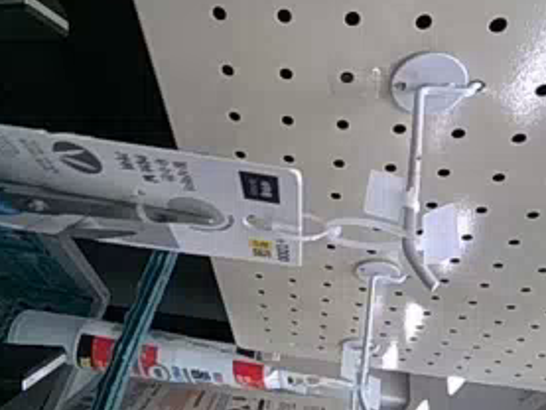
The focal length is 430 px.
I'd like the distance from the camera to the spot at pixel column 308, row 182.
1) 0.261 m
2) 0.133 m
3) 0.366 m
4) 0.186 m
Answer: 1
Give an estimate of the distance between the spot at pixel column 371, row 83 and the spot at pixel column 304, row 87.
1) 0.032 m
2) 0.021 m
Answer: 1
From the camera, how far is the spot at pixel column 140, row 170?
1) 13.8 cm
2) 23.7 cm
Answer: 1
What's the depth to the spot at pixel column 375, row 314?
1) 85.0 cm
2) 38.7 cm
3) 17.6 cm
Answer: 2
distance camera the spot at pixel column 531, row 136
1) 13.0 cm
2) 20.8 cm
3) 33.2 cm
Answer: 2
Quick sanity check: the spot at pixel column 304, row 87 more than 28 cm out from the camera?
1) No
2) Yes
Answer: 1
